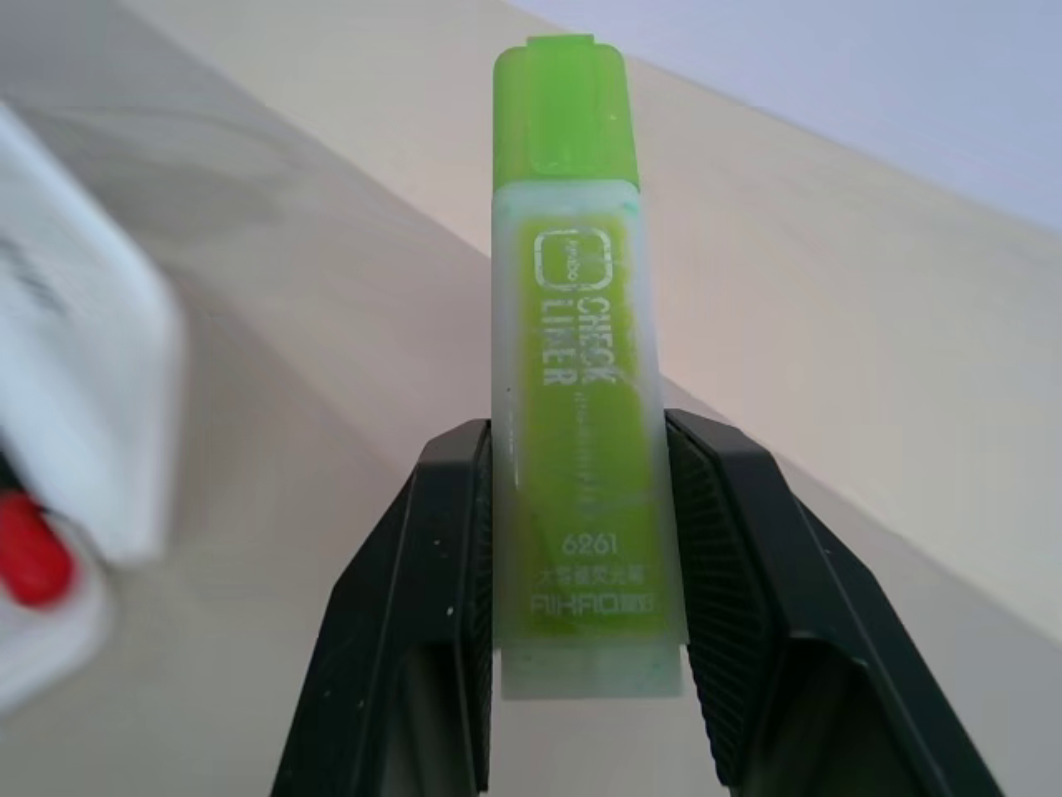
From this photo, how wide is the lime-green marker at (581, 417)?
I'd estimate 0.9 inches.
So how far away from us is the lime-green marker at (581, 417) in this picture?
Estimated at 3.4 inches.
